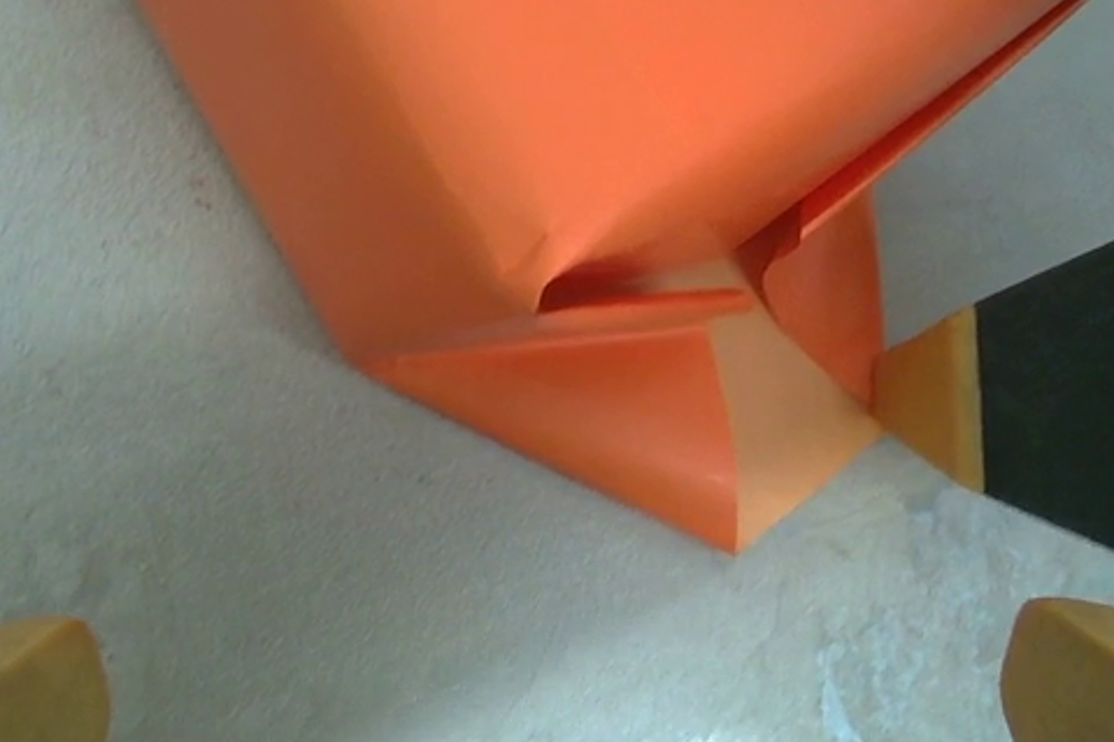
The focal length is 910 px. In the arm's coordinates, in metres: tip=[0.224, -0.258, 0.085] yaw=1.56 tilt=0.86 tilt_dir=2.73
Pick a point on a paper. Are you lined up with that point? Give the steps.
Paper: pixel (570, 68)
Spot straight below the gripper: (375, 633)
Gap right in the image ≈ -0.001 m
Gap up in the image ≈ 0.064 m
Image right, in the arm's axes = (cos(yaw), sin(yaw)) = (cos(1.56), sin(1.56)) = (0.011, 1.000)
Image up, in the arm's axes = (-sin(yaw), cos(yaw)) = (-1.000, 0.011)
Move = gap right × image right + gap up × image up = -0.001 × (0.011, 1.000) + 0.064 × (-1.000, 0.011) = (-0.064, 0.000) m
Goal = tip + move = (0.224, -0.258) + (-0.064, 0.000) = (0.160, -0.258) m
Length of the move = √((-0.064)² + 0.000²) = 0.064 m
Lined up (within 0.02 m)? 0.064 ≥ 0.02, so no
